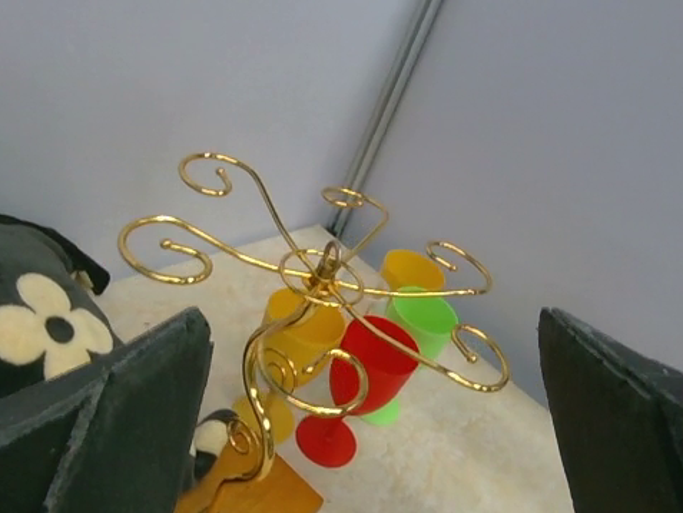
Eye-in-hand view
Prompt: From the camera, how far is the spot at pixel (x=311, y=234) in inches? A rough figure will do. Reply in plain English.
Response: 40 inches, roughly.

Prompt: What's the depth to the spot at pixel (x=660, y=191) in inches? A rough figure will do. Reply in plain English.
Response: Estimated at 29 inches.

Prompt: Compute the norm of the vector from the spot at pixel (x=657, y=314) to the spot at pixel (x=543, y=23). (Unit: inches) A rough figure will do. Reply in plain English.
Response: I'd say 18 inches.

Prompt: Which object lies further away from the lens, the spot at pixel (x=543, y=23) or the spot at pixel (x=391, y=62)? Reply in plain English.
Response: the spot at pixel (x=391, y=62)

Prompt: Please tell me the depth of the spot at pixel (x=657, y=314) as seen from the camera. (Unit: inches) A rough figure will do. Reply in plain English.
Response: 30 inches.

